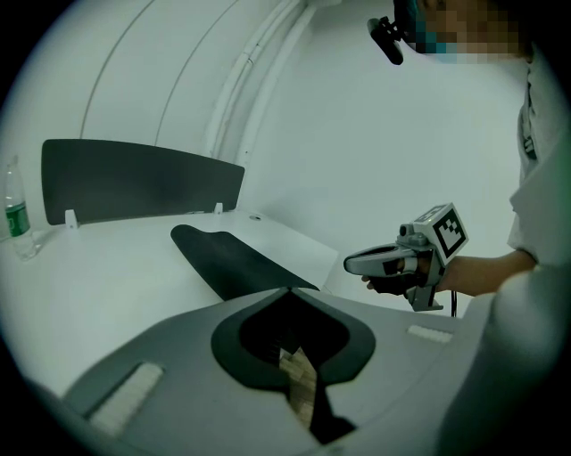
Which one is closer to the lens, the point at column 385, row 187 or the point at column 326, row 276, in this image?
the point at column 326, row 276
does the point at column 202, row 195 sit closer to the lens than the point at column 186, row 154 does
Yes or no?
no
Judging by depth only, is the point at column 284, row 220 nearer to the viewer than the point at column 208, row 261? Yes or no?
no
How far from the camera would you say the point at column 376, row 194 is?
55.8 centimetres
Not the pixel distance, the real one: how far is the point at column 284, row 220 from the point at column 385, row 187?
56.8 centimetres
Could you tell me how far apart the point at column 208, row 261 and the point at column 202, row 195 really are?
39.4 centimetres
